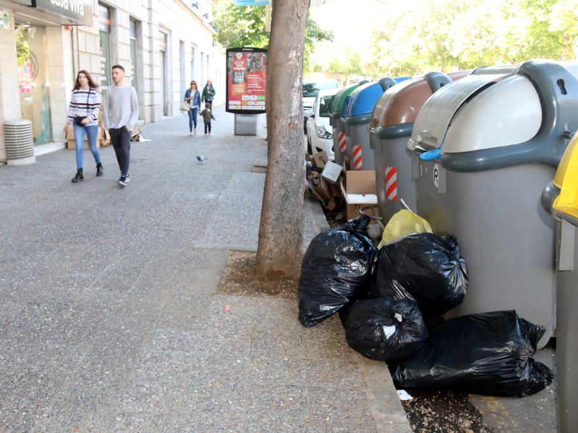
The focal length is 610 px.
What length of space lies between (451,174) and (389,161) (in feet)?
6.17

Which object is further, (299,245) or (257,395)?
(299,245)

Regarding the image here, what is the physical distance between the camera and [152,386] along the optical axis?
3.35 meters

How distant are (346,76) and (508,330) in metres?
77.9

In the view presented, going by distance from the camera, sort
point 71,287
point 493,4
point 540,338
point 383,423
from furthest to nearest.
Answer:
1. point 493,4
2. point 71,287
3. point 540,338
4. point 383,423

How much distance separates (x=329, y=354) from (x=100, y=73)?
1447 centimetres

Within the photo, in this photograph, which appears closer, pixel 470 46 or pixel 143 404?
pixel 143 404

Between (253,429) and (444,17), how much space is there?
131 feet

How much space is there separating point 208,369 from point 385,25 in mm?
49719

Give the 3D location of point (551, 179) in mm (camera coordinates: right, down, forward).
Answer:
(1623, -230, 3751)

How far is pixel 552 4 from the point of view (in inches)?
1008

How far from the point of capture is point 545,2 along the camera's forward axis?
1022 inches

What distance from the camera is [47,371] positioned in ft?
11.4

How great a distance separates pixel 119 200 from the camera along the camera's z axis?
27.1 ft

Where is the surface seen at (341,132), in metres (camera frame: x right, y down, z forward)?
(0.80, -1.28, 9.23)

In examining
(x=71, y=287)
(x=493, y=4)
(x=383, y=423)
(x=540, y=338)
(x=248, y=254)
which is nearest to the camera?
(x=383, y=423)

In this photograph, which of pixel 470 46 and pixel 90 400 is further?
pixel 470 46

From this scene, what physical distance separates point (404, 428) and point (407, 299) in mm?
946

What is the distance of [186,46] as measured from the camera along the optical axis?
3149 centimetres

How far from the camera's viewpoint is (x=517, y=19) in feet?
95.9

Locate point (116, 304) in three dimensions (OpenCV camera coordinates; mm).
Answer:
(-1292, 660, 4529)

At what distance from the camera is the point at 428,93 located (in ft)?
19.3

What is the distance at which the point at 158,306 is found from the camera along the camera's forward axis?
14.8ft
